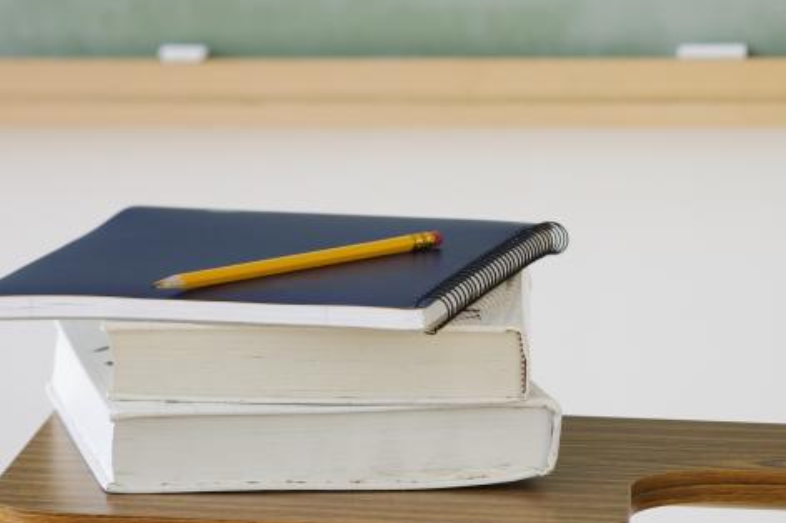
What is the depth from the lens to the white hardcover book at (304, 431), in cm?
191.4
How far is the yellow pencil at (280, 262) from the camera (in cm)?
194.2
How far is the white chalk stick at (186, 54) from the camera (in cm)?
290.4
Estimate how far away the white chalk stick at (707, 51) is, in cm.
282.0
